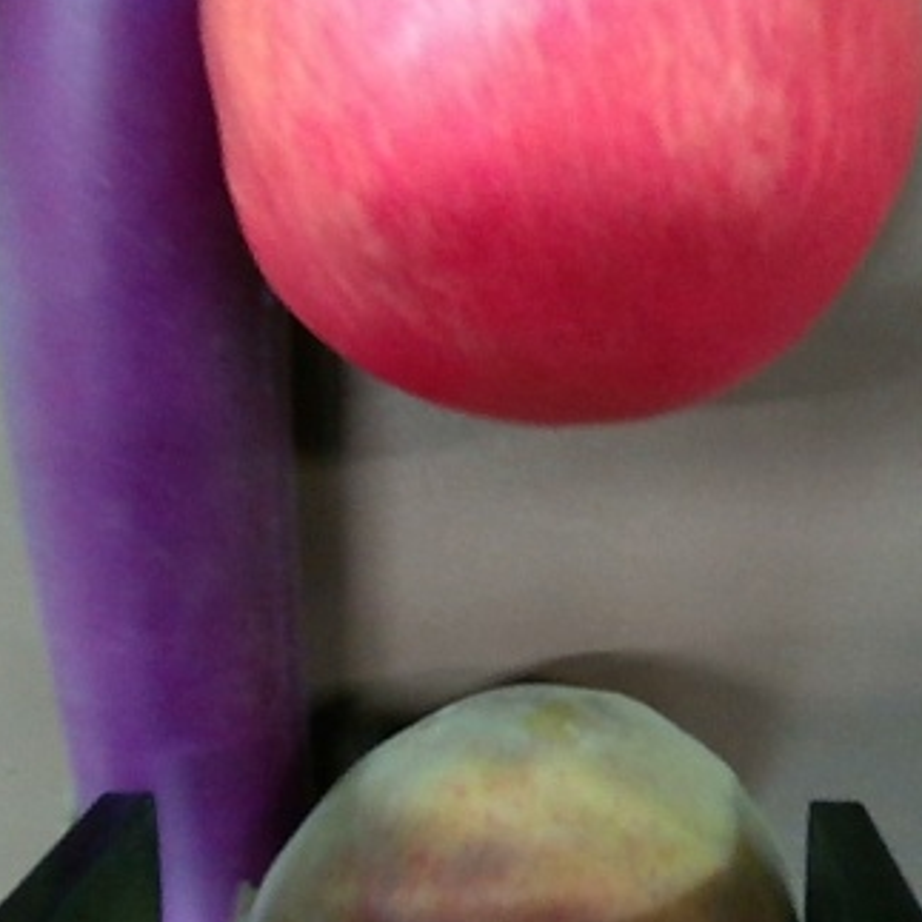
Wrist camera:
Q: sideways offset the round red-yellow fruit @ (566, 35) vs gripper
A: Right 1.0 cm
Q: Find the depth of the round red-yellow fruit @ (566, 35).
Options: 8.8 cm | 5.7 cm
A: 8.8 cm
